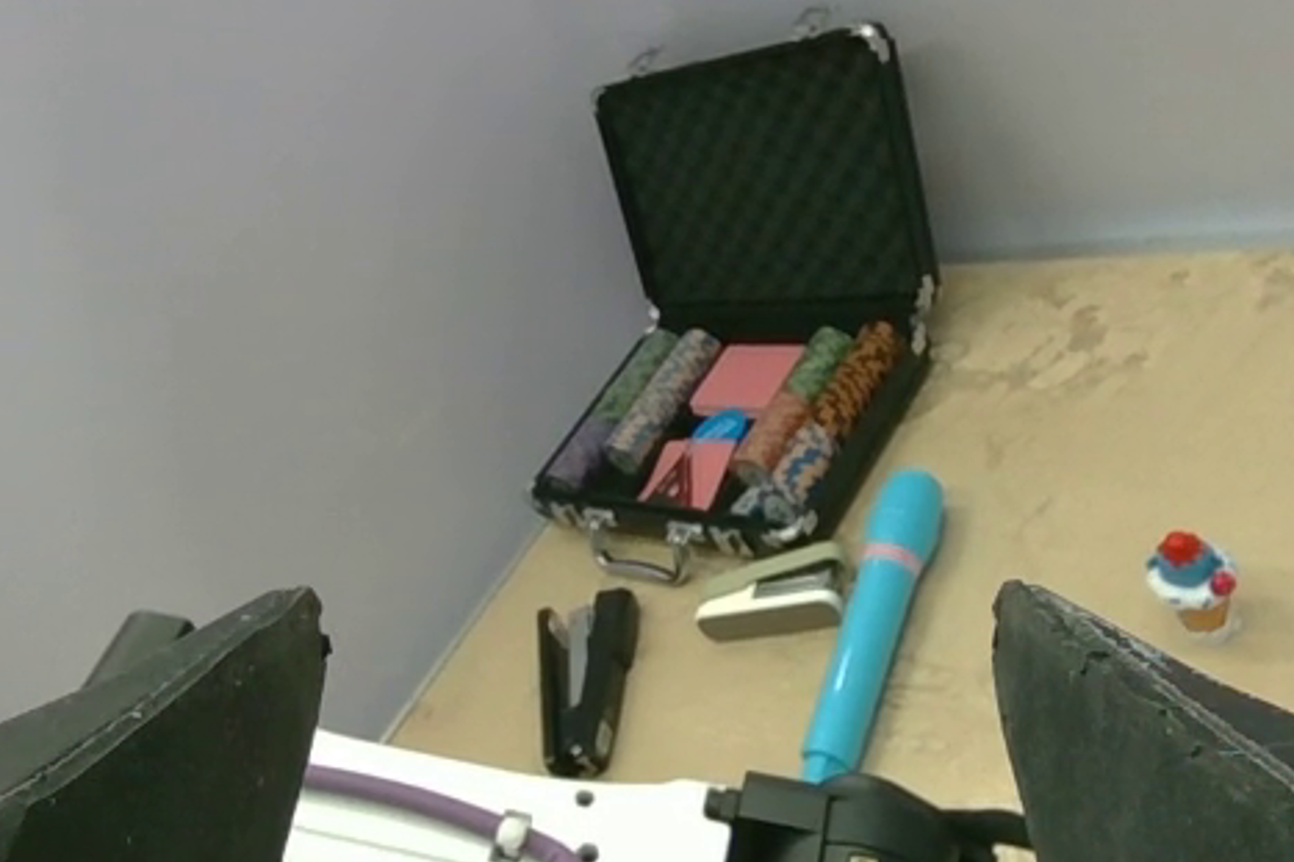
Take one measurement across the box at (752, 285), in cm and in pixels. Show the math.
Physical size ≈ 37.3 cm
Opposite edges: (709, 549), (793, 41)
Size in pixels = sqrt((793 - 709)^2 + (549 - 41)^2) = 515 px
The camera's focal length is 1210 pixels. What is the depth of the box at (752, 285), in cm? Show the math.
Distance = focal length * physical size / size in pixels = 1210 * 37.3 / 515 = 87.6 cm
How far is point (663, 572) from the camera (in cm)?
88.1
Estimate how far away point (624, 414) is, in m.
0.999
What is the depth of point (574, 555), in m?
0.973
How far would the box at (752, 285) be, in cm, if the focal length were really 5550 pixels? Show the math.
Distance = focal length * physical size / size in pixels = 5550 * 37.3 / 515 = 402.0 cm
